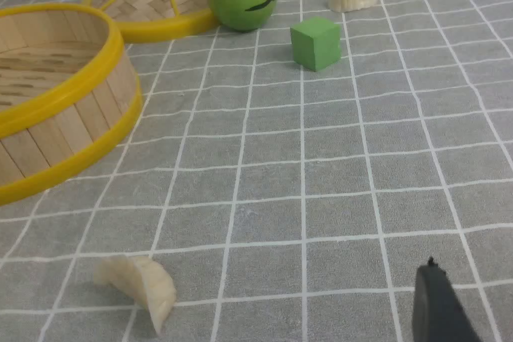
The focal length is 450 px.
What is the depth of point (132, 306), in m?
0.261
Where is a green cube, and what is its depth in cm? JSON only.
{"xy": [315, 33], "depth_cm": 41.6}
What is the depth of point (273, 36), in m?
0.497
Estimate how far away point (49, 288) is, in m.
0.276
